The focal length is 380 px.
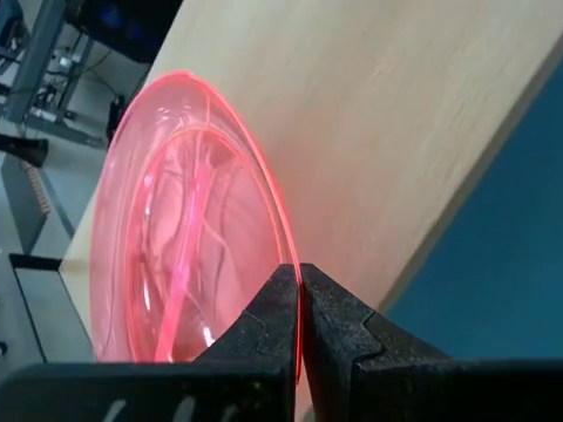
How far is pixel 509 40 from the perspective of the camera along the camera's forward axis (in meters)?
0.113

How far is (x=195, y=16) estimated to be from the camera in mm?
222

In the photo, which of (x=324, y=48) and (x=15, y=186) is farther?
(x=15, y=186)

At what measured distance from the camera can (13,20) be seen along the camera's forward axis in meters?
2.714

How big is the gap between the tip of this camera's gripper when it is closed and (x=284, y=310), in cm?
3.7

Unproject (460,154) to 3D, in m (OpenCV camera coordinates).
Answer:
(0.054, -0.017, 0.116)

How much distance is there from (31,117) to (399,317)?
2593 millimetres

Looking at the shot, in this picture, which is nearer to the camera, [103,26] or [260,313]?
[260,313]

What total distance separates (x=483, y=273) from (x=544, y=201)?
0.175 ft

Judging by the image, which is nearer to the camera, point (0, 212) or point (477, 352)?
point (477, 352)

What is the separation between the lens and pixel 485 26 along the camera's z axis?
11.9 cm

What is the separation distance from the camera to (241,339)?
62 mm

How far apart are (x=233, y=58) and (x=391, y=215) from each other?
0.119 metres

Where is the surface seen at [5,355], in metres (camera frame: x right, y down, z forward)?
(-2.017, 1.058, 2.668)

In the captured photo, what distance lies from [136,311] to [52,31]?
2.430 metres

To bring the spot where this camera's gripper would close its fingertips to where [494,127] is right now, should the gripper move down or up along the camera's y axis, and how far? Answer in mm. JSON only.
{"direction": "up", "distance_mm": 45}

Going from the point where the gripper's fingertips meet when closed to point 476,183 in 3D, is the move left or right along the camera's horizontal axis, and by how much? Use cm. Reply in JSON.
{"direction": "right", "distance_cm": 5.2}

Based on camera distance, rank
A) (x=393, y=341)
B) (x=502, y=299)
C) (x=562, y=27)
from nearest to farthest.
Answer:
(x=393, y=341) → (x=562, y=27) → (x=502, y=299)

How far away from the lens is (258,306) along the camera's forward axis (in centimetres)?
7.5

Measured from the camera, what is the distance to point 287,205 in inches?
5.96

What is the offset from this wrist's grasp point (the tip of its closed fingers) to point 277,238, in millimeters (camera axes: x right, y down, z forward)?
(-8, -10, 29)

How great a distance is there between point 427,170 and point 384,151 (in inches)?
0.66

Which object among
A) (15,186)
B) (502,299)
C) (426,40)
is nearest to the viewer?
(426,40)

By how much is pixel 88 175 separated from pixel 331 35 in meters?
2.612

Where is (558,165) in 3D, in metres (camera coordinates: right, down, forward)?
(0.158, -0.026, 0.220)

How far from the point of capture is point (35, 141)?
2.883 meters

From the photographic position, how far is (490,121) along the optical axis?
112 millimetres
